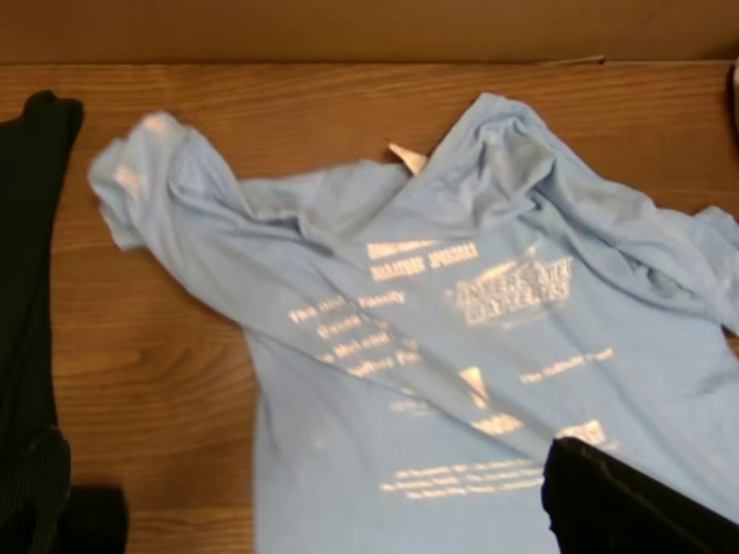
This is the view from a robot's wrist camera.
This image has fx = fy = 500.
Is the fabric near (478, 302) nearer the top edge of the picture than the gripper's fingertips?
yes
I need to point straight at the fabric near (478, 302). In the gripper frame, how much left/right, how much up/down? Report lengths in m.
right by 0.146 m, down by 0.138 m
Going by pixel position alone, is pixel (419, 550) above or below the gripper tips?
below
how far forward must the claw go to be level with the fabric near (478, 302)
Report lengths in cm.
31.1 cm
